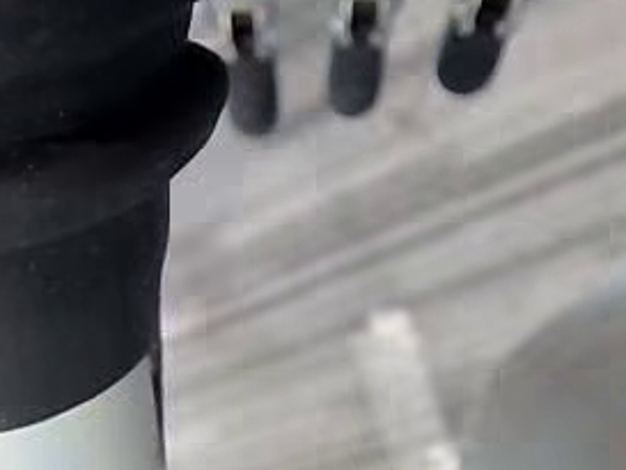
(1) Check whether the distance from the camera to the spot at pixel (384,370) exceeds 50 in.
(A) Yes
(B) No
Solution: B
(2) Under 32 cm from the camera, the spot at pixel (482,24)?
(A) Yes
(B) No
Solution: A
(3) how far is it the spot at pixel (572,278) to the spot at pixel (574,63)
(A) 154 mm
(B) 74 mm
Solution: A
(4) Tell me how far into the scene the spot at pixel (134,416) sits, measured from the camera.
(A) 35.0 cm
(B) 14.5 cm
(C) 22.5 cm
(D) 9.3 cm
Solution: D
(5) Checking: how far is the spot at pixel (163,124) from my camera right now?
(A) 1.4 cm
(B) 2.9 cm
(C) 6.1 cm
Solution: C
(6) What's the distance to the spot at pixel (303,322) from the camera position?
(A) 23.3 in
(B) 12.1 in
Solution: A
